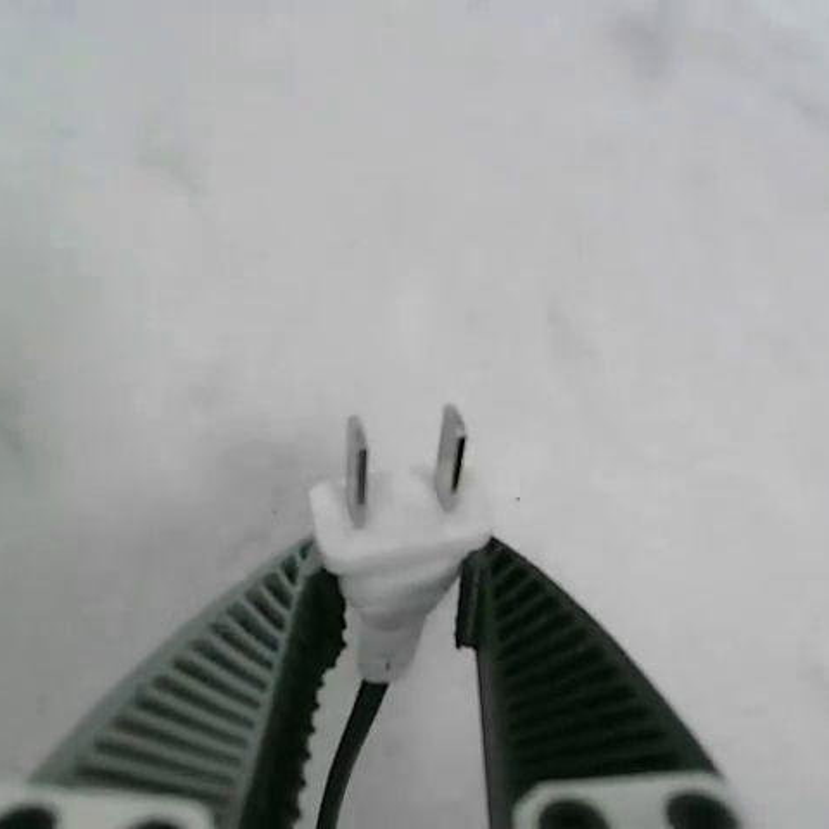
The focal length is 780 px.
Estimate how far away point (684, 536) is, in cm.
17.0
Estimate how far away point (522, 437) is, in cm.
16.6
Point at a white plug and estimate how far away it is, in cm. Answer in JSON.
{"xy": [396, 531], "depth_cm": 12.1}
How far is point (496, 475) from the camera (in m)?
0.17
